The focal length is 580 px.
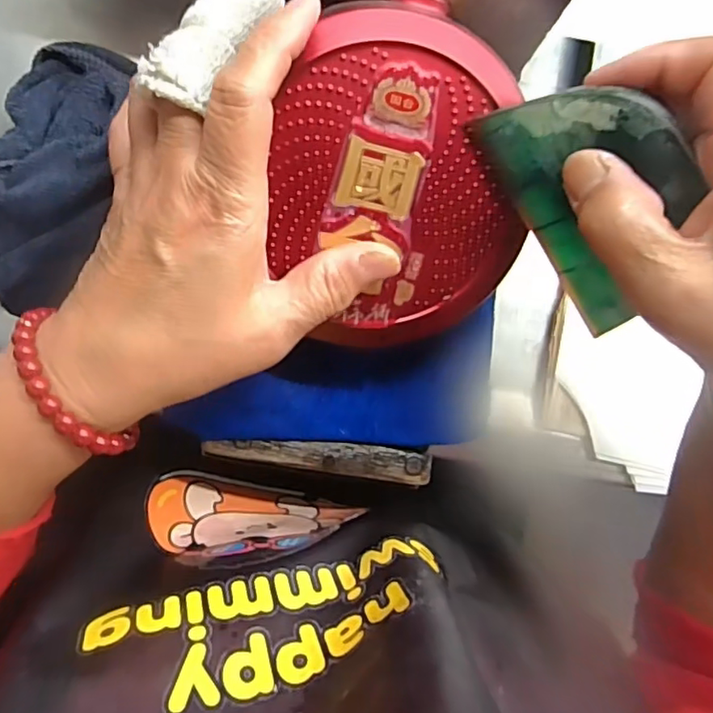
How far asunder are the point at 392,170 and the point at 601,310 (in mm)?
99

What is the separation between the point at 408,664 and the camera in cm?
20.5

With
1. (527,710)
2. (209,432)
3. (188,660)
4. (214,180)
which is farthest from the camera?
(209,432)

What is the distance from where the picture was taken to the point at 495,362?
1.227ft

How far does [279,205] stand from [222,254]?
0.134ft

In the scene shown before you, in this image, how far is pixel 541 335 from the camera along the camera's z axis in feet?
1.175

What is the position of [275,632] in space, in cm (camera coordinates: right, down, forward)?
(-3.2, 10.4, 23.4)

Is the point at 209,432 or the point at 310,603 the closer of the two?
the point at 310,603

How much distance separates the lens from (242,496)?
354 mm

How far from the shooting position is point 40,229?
249mm

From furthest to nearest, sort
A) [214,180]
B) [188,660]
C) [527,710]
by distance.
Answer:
[527,710]
[188,660]
[214,180]

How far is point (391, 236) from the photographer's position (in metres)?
0.229

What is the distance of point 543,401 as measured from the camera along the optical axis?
365 mm

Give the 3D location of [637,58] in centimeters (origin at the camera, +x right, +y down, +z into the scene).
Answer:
(9.1, -9.7, 18.3)

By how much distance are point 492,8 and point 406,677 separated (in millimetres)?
251

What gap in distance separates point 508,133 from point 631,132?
0.040 meters

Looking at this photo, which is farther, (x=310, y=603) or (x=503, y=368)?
(x=503, y=368)

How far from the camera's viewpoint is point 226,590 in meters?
0.247

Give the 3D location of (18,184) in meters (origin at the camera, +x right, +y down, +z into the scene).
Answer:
(-0.150, -0.077, 0.241)

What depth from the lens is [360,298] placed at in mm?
238

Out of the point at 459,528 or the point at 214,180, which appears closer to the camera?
the point at 214,180

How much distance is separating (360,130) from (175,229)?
7.9cm

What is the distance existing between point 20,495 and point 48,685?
6.3 centimetres
